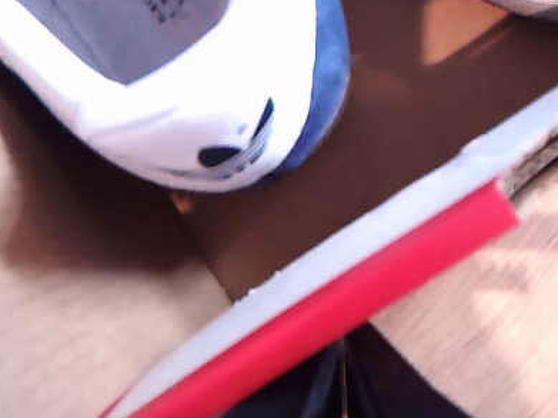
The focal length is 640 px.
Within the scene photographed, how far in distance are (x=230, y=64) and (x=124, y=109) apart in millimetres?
22

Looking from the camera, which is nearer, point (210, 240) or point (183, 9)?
point (183, 9)

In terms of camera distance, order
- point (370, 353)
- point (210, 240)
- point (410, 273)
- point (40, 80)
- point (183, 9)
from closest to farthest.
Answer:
point (410, 273), point (370, 353), point (40, 80), point (183, 9), point (210, 240)

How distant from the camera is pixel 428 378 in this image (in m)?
0.208

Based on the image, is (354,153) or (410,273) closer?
(410,273)

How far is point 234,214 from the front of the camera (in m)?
0.212

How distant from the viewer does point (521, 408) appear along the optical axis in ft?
0.666

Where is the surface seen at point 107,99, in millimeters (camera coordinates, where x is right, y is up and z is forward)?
(-32, 21, 125)

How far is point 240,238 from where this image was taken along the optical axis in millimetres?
212

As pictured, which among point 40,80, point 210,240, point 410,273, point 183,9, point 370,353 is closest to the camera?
point 410,273

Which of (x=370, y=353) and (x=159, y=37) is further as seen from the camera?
(x=159, y=37)

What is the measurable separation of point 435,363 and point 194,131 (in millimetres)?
125

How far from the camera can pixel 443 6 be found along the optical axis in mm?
191

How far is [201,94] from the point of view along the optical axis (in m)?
0.117

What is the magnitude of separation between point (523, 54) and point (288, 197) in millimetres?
84

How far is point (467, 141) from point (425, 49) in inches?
1.23

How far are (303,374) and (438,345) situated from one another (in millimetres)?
116

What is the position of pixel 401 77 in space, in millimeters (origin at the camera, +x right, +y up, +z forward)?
(38, 41, 196)

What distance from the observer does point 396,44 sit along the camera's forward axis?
0.196 meters

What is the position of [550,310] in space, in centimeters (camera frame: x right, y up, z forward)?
(8.5, -3.2, 19.8)

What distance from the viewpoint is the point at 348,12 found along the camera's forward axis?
197mm

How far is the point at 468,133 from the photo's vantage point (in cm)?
19.5
